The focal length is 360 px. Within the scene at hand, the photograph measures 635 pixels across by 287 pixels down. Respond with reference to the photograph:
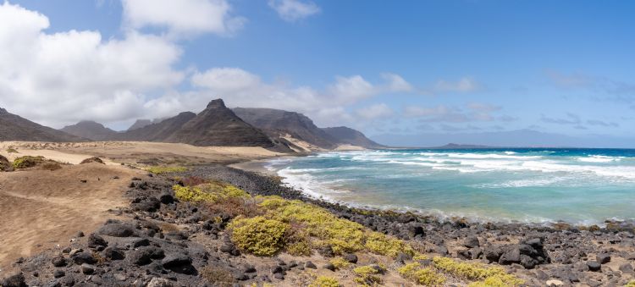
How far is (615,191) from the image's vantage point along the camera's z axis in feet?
101

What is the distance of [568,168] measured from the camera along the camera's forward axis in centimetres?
5438

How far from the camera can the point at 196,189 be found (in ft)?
62.1

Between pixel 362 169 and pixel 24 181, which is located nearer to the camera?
pixel 24 181

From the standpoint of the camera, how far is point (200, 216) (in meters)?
13.7

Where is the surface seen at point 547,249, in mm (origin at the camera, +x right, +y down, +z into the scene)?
(9436, 4344, 14750)

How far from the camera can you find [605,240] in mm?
16266

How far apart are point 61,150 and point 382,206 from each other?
218 feet

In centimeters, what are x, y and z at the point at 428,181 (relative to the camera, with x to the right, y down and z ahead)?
(1217, 417, 3928)

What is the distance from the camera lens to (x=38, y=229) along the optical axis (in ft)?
34.6

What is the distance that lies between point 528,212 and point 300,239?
704 inches

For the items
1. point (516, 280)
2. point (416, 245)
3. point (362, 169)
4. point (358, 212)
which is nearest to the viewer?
point (516, 280)

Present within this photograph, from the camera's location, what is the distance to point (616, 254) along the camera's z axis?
13922 millimetres

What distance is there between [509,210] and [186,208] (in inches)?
798

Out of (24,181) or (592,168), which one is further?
(592,168)

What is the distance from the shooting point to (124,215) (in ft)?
41.7

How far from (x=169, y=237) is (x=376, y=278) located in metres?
6.19

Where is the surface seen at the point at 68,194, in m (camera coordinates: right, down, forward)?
(-10.73, 2.19, 15.46)

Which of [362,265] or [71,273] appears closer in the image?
[71,273]

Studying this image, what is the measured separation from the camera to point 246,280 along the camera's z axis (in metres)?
8.90

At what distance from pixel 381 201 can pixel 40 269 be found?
23.5 meters

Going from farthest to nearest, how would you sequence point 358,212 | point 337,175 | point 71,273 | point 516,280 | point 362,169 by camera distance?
point 362,169 → point 337,175 → point 358,212 → point 516,280 → point 71,273

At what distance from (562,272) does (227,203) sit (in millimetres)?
12937
